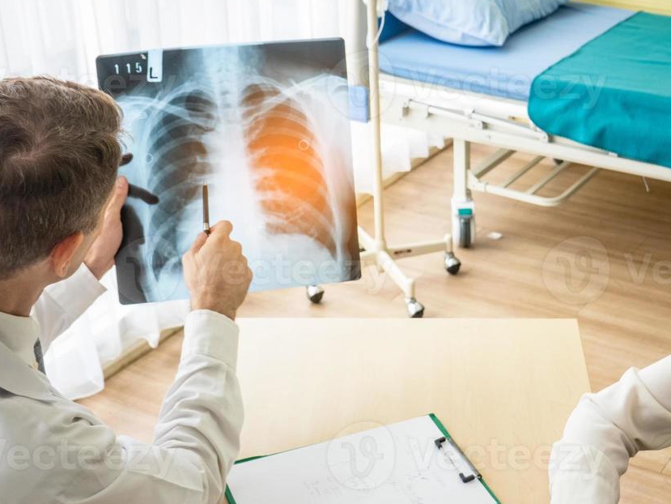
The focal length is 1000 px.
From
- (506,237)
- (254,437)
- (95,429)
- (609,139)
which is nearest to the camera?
(95,429)

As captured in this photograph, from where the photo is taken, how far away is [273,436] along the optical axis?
1.46 metres

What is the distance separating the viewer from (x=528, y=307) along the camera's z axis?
10.4 ft

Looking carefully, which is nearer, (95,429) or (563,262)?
(95,429)

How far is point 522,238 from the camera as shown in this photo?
142 inches

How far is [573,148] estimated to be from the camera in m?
3.19

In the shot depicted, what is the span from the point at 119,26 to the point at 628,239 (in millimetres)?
1918

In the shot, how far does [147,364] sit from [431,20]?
1.52 meters

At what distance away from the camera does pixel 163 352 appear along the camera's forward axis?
3.09m

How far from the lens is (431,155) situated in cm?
435

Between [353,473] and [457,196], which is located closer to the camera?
[353,473]

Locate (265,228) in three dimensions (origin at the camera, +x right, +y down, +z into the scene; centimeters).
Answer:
(-13, -5, 195)

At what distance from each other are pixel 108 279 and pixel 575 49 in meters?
1.72

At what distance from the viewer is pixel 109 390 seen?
2903 mm

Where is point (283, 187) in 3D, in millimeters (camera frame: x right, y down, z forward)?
(-99, -124, 1952)

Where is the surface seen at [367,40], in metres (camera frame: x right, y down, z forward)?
(0.10, -0.66, 3.15)

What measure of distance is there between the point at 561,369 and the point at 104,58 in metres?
0.94

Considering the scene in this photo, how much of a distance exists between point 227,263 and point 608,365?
170 centimetres

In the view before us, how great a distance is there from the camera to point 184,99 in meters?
1.85

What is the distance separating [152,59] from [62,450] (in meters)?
0.90

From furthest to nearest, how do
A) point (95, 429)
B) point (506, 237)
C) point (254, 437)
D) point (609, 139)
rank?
point (506, 237), point (609, 139), point (254, 437), point (95, 429)

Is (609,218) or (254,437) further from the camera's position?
(609,218)

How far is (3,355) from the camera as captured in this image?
115 centimetres
